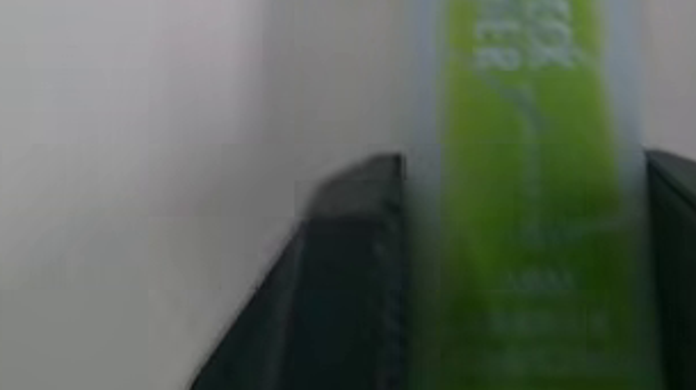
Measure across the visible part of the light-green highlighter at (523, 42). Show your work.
Real size ~ 2.1 cm
Endpoints: (415, 45), (634, 40)
Size in pixels = sqrt((634 - 415)**2 + (45 - 40)**2) = 219 px
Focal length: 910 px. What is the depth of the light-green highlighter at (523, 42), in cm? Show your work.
Distance = focal length * real size / size in pixels = 910 * 2.1 / 219 = 8.7 cm
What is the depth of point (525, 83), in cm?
8.6
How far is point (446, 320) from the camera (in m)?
0.08
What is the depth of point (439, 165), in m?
0.08
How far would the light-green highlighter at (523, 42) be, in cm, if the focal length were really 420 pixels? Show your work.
Distance = focal length * real size / size in pixels = 420 * 2.1 / 219 = 4.0 cm
